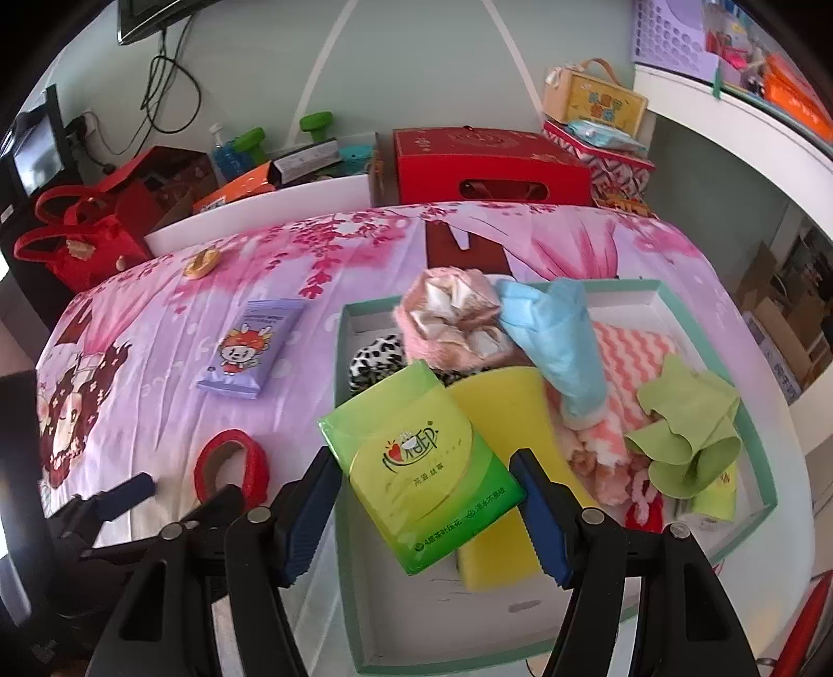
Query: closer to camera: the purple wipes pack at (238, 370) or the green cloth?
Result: green cloth
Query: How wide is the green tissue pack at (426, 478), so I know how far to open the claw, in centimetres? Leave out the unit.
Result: 4.4
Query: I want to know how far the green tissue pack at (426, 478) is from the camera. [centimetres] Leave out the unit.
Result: 9.8
